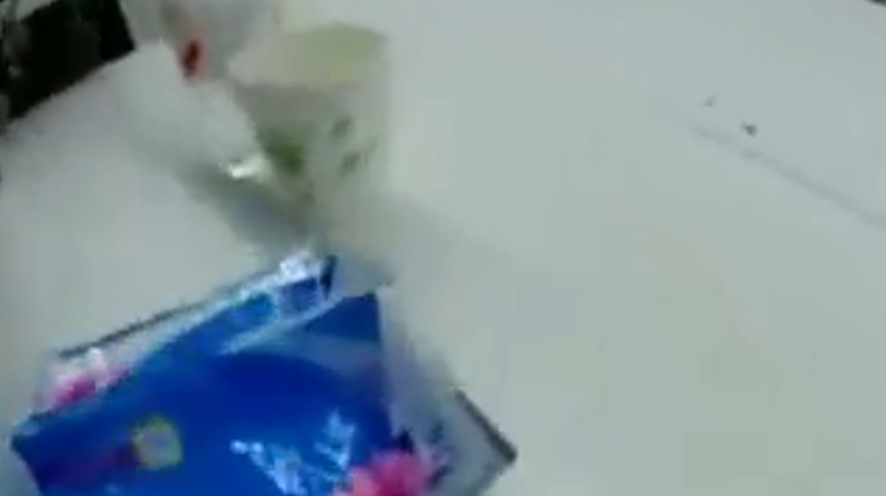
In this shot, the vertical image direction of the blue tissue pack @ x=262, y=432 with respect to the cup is down.
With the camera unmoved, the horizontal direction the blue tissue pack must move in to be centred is right.
